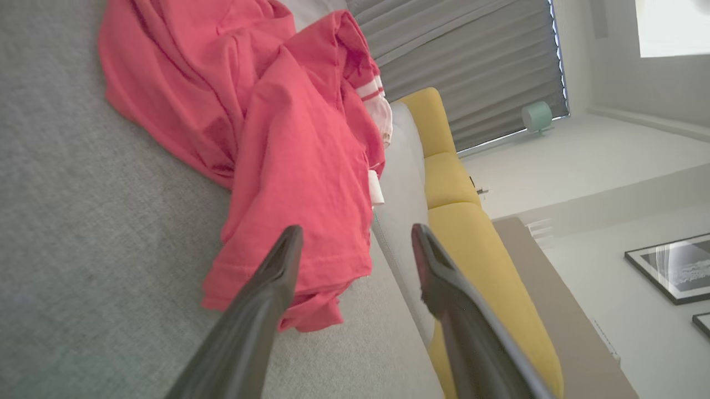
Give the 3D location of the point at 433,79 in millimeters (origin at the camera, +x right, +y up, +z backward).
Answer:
(949, 1604, -3257)

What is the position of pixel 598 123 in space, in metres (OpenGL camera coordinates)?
(2.463, 0.892, -2.647)

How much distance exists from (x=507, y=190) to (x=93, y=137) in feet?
8.182

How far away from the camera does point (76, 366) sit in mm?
92

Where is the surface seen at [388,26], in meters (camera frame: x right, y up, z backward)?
(0.378, 2.137, -3.072)

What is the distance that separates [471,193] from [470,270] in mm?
825

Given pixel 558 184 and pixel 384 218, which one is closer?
pixel 384 218

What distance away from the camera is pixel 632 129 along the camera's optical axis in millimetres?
2241

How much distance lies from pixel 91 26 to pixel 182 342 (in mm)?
161

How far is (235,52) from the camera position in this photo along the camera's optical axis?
146 millimetres

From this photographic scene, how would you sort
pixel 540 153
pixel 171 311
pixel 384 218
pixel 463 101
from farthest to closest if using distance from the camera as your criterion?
pixel 463 101, pixel 540 153, pixel 384 218, pixel 171 311

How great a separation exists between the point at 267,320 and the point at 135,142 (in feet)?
0.398

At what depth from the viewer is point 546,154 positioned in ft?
8.180

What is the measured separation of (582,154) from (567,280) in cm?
131.3

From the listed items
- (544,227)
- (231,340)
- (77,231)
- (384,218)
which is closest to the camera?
(231,340)

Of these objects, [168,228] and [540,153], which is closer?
[168,228]

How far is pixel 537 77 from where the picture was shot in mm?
3064

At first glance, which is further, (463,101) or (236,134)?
(463,101)

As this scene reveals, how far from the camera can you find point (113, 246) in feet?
0.367

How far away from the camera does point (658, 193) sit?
161.5 centimetres

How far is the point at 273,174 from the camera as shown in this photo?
129 millimetres

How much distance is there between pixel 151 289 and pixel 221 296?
0.031m

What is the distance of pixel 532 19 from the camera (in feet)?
9.303
